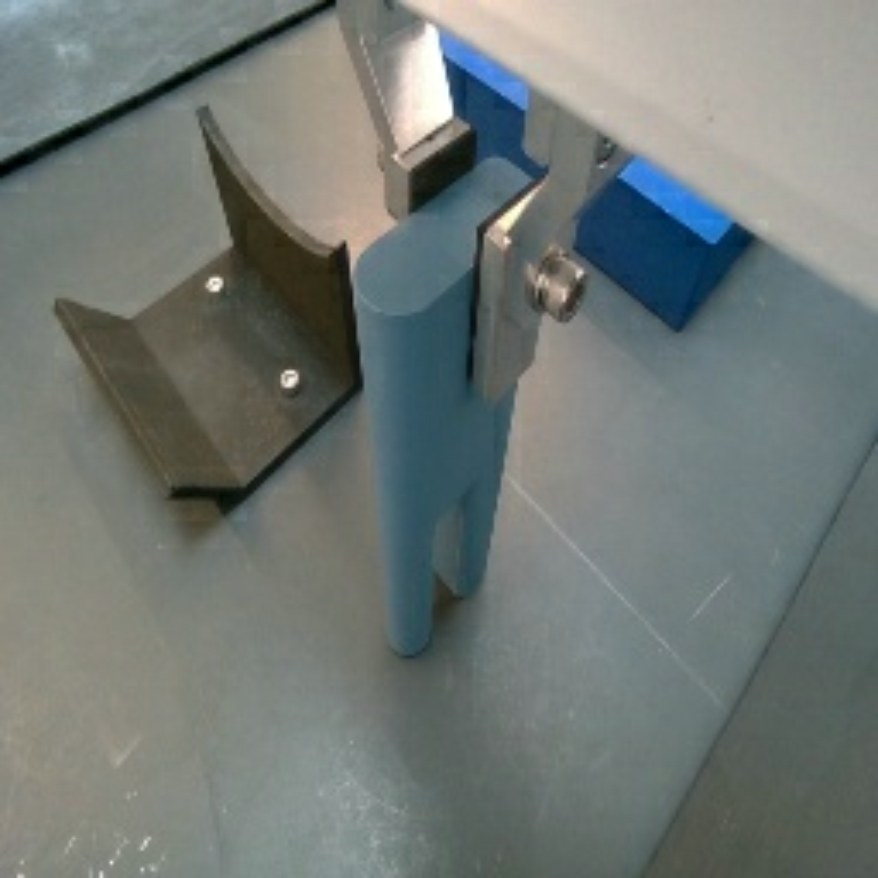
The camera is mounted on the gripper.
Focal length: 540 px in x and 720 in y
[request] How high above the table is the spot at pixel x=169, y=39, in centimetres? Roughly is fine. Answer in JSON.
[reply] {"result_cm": 2}
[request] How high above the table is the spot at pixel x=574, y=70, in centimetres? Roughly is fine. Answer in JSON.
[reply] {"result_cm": 19}
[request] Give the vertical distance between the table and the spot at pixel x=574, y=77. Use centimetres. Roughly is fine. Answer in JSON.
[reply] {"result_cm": 19}
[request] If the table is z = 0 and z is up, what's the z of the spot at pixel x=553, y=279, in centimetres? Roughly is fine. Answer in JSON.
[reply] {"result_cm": 15}
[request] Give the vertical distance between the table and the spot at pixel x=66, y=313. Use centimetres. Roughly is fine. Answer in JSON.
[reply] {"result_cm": 4}
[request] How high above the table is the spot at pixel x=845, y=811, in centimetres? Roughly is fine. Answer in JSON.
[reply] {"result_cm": 4}
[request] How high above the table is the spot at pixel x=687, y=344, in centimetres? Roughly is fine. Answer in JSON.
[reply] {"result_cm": 0}
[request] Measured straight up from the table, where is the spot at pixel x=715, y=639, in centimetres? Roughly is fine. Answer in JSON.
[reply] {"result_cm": 0}
